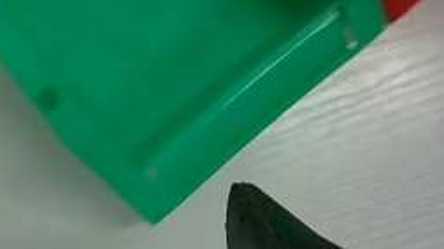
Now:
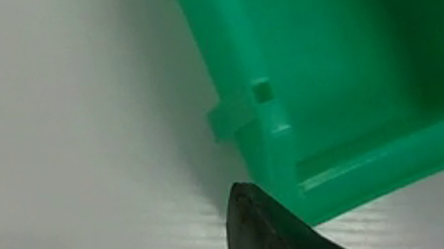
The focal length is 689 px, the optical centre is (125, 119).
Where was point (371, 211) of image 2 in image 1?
[256, 149]
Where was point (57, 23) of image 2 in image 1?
out of view
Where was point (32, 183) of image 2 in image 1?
out of view
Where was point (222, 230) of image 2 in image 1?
[112, 219]
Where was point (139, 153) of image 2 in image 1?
[4, 169]
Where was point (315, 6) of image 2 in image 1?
out of view
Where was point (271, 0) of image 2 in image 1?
out of view
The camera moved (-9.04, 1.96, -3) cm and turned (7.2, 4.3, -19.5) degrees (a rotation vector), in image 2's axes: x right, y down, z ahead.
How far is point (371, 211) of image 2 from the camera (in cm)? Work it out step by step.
In image 1: (256, 149)
Lens distortion: small
With the camera's turn undone = (256, 149) rotated by (-7.2, -4.3, 19.5) degrees = (174, 268)
Shift in x = 174 - 371 = -197 px
Pixels from centre = 174 - 125 = 49 px
Depth = (focal length * move right - pixels from centre * move ahead) / shift = (689 * (-9.04) - 49 * (-3)) / (-197) = (-6228.56 - (-147)) / (-197) = -6081.56 / (-197) = 30.9 cm
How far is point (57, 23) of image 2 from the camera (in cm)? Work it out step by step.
In image 1: out of view, so can't triangulate
Depth by eye ~ 32.7 cm
